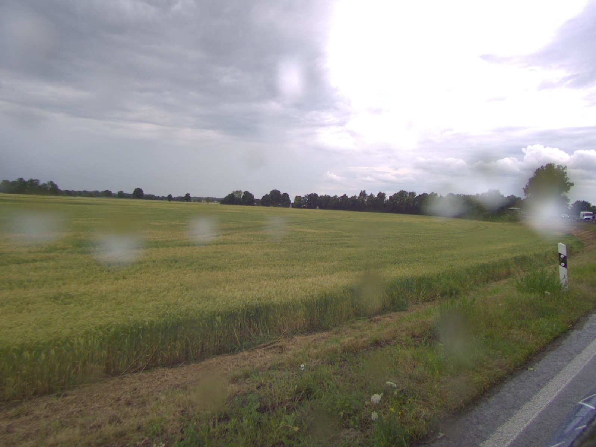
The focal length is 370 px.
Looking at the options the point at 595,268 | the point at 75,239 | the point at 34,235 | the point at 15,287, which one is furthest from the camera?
the point at 34,235

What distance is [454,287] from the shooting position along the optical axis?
36.3 feet

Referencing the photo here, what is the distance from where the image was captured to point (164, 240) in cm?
2073

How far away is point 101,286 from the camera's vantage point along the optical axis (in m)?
8.73

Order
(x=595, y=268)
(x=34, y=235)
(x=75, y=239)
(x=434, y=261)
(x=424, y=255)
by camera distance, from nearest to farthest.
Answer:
(x=595, y=268)
(x=434, y=261)
(x=424, y=255)
(x=75, y=239)
(x=34, y=235)

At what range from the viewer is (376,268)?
43.4 ft

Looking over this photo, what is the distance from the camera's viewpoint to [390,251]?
19.4 meters

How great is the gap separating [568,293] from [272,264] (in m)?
8.86

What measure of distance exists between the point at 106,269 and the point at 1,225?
20.5 m

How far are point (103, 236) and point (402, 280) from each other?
18.2 metres

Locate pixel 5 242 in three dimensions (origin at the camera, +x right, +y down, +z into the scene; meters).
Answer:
(-13.79, 0.84, 17.30)

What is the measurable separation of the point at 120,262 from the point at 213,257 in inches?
138

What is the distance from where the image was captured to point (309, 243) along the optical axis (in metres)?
22.6

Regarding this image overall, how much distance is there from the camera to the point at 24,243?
17.1m

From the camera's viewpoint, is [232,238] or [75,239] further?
[232,238]

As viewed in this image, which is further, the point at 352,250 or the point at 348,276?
the point at 352,250

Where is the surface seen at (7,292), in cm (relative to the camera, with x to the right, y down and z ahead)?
(-617, 141, 780)

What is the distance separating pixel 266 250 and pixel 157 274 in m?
7.17

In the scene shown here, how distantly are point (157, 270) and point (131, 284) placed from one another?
1.87 metres

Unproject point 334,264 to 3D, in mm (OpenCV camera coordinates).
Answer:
(1398, 1499, 14119)

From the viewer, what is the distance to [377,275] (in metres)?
11.1

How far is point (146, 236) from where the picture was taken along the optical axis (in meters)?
23.0

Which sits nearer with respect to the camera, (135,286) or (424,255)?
(135,286)
